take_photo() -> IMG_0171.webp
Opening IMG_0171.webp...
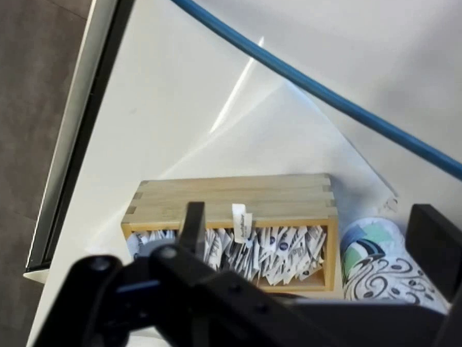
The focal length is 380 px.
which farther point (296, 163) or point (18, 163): point (18, 163)
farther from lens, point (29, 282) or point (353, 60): point (29, 282)
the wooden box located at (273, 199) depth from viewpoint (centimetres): 31.6
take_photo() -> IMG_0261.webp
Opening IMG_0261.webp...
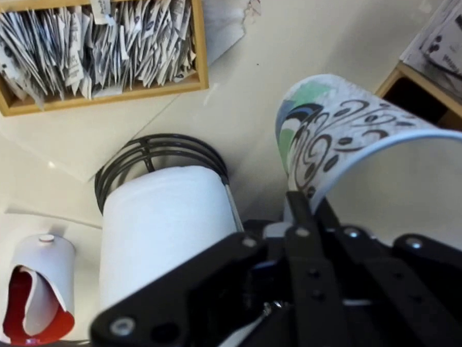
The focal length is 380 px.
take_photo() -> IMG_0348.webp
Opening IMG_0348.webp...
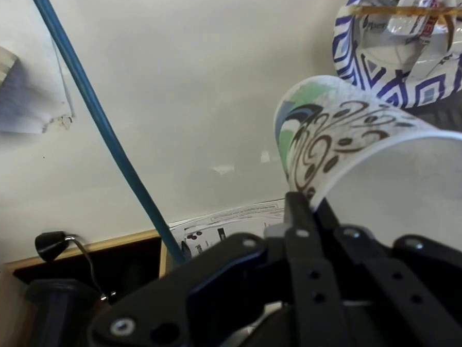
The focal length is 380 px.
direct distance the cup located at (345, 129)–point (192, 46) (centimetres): 20.4
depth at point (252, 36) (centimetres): 32.5
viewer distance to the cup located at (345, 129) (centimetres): 16.5
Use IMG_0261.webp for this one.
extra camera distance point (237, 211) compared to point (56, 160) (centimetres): 12.0
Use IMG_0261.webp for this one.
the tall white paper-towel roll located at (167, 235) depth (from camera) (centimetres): 34.8
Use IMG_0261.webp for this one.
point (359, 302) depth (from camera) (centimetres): 9.7
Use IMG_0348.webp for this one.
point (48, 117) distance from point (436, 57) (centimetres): 35.4
